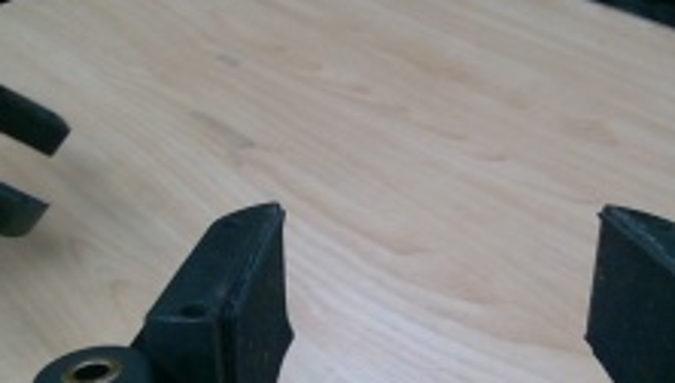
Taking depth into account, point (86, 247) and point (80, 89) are 6.7 inches apart.
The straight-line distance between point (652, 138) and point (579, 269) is 5.5 inches.
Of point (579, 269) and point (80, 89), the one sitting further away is point (80, 89).
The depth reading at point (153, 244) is 14.6 inches.
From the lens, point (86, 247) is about 14.6 inches away.
